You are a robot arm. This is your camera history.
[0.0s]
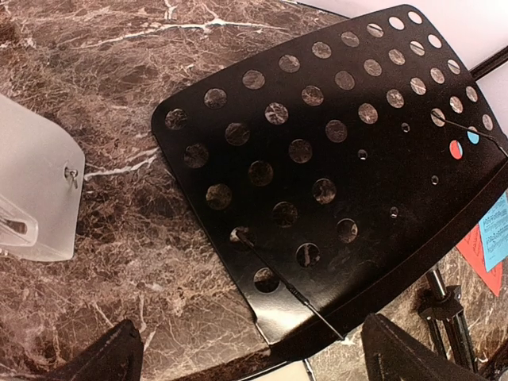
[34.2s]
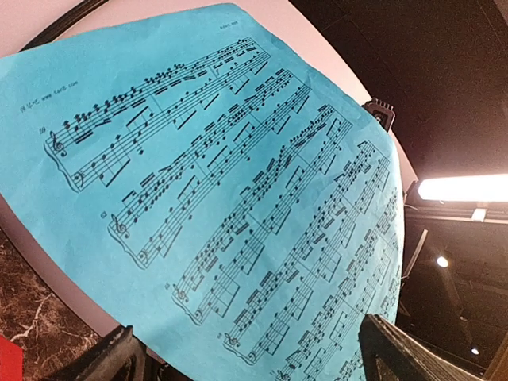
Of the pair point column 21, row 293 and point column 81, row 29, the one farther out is point column 81, row 29.
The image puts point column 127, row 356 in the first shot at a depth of seventy-nine millimetres.
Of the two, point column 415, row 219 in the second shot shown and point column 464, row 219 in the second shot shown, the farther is point column 415, row 219 in the second shot shown.
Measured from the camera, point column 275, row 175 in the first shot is two hundred forty-three millimetres away.
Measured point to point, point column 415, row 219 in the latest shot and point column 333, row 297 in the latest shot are six hundred thirty-eight millimetres apart.
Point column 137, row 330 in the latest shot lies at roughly ninety millimetres from the camera.
